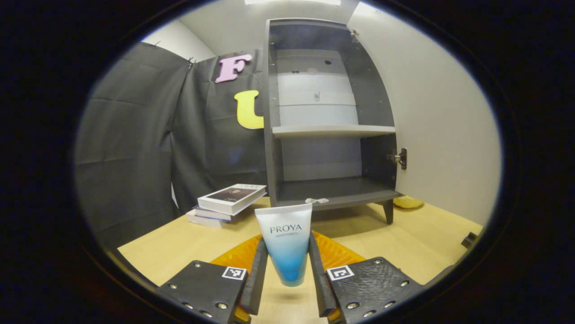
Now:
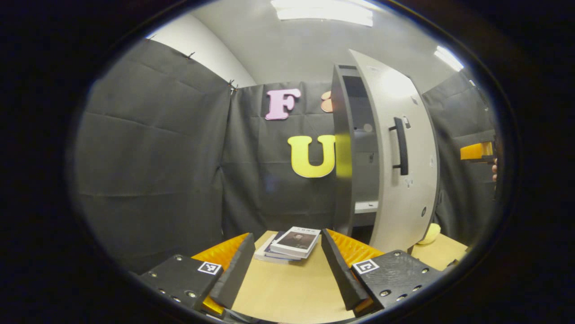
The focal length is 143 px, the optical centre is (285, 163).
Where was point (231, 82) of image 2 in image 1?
[190, 59]
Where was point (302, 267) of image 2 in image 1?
[236, 231]
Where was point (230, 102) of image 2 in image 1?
[185, 75]
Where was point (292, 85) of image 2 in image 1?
[245, 52]
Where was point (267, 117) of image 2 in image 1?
[216, 80]
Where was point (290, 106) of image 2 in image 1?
[240, 68]
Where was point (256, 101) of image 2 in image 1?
[208, 69]
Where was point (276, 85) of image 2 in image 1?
[230, 54]
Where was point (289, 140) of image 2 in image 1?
[236, 96]
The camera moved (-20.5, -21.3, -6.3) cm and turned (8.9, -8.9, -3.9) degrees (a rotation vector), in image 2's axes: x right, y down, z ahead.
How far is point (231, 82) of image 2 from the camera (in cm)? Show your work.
In image 1: (190, 59)
Lens distortion: too large to triangulate
Depth by eye ≈ 124.3 cm
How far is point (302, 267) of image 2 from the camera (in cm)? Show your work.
In image 1: (236, 231)
Lens distortion: too large to triangulate
Depth by eye ≈ 49.1 cm
